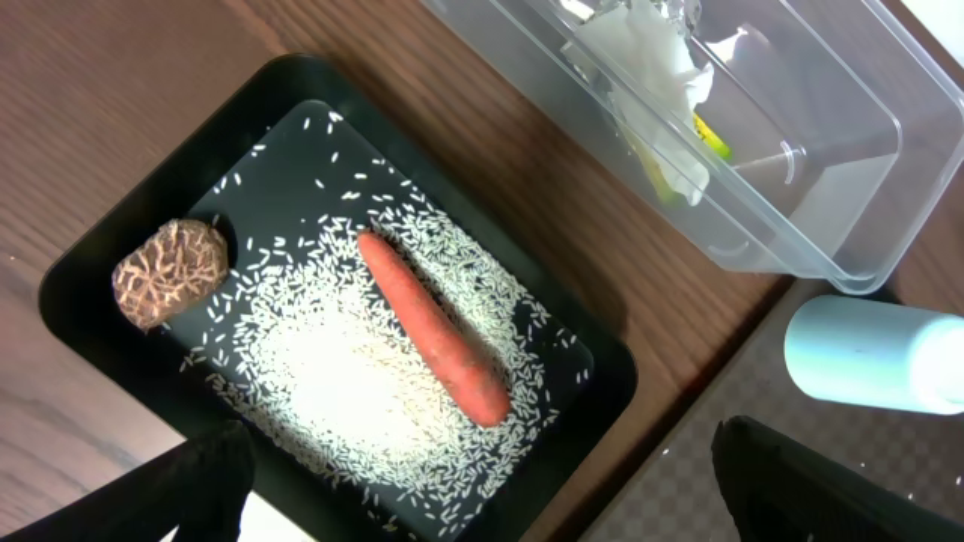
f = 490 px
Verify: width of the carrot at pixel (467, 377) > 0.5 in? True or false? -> true
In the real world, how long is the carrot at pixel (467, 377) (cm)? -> about 13.6 cm
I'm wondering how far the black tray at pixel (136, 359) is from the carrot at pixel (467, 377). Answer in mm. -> about 181 mm
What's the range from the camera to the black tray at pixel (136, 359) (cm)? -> about 26.4 cm
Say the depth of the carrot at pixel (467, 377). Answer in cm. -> about 27.7 cm
